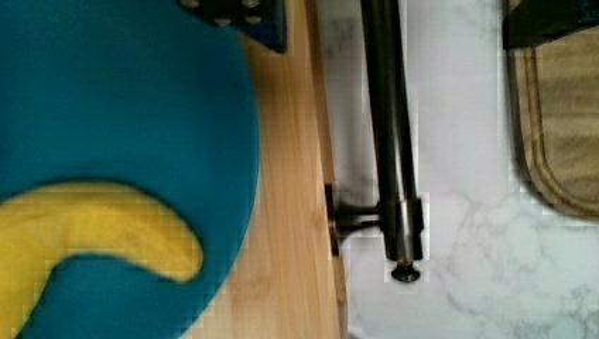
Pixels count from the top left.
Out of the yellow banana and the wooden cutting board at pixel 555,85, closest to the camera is the yellow banana.
